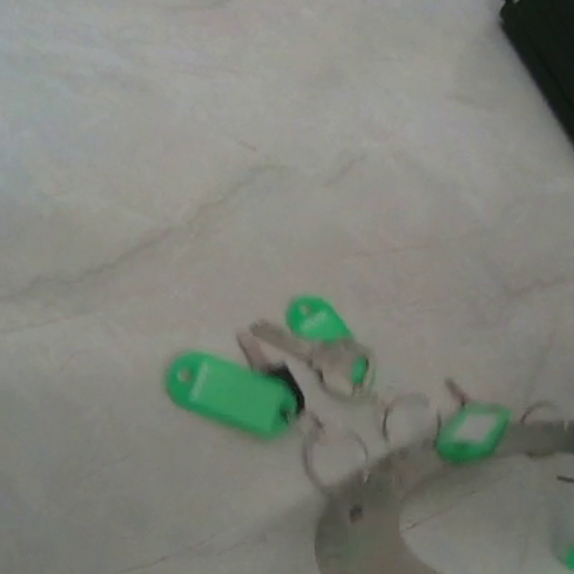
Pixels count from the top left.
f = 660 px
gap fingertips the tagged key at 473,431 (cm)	19.0
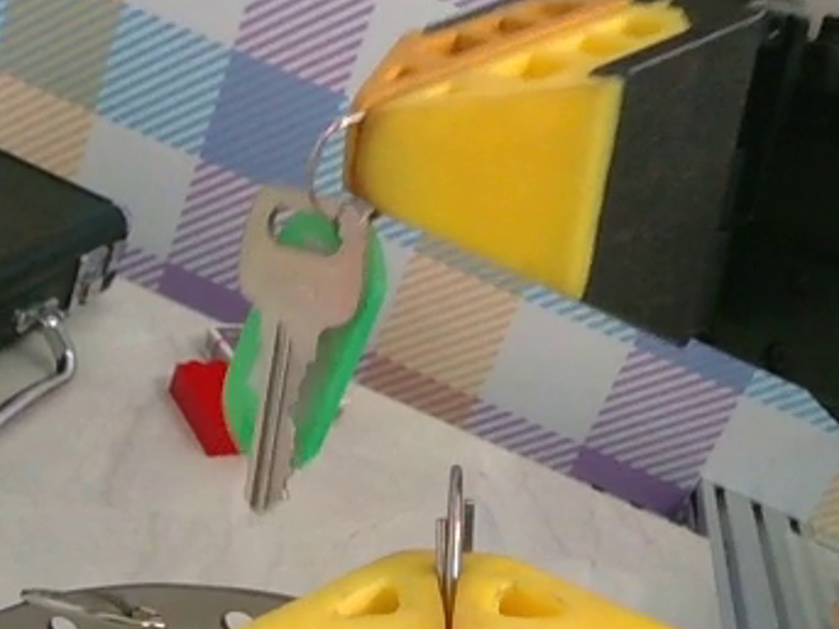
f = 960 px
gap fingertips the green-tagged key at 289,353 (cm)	5.9
